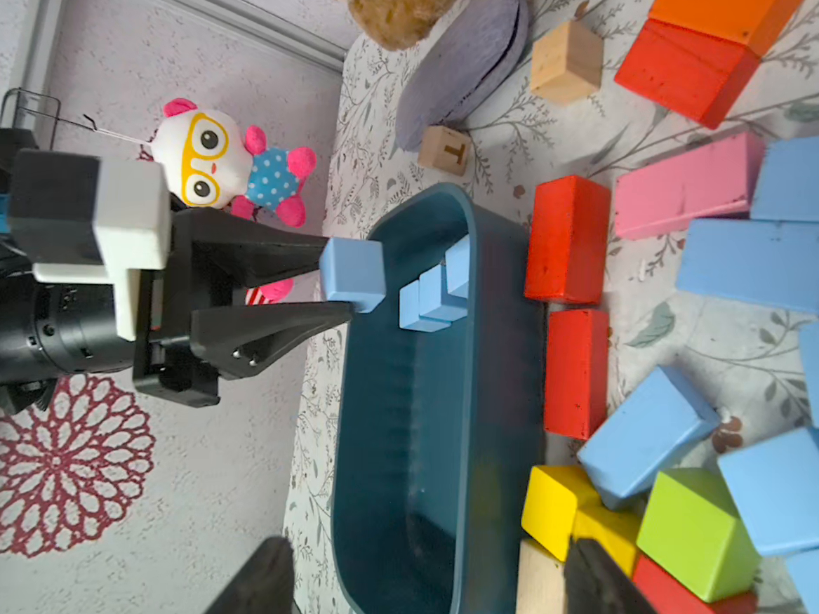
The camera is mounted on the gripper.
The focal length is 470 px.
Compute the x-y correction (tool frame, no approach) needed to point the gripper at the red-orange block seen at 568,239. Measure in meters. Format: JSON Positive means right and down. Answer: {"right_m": 0.07, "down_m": -0.01}
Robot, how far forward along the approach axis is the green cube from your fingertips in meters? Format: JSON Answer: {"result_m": 0.05}
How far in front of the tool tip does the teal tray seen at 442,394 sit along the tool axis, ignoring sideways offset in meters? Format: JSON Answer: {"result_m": 0.23}
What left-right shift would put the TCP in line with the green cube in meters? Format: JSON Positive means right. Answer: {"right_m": 0.09}
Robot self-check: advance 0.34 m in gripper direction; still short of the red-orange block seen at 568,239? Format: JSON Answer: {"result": false}
